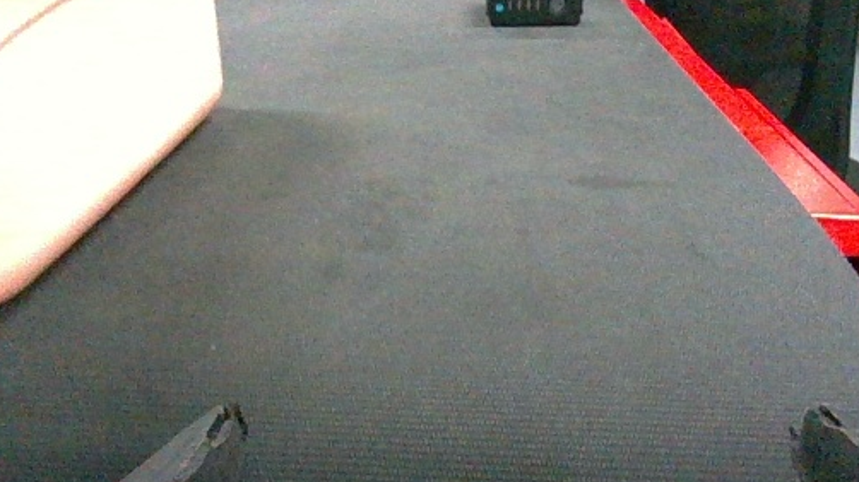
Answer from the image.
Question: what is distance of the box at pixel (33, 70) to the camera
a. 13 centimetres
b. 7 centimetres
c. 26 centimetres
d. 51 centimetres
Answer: c.

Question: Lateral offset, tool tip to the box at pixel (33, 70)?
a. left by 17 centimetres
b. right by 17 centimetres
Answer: a.

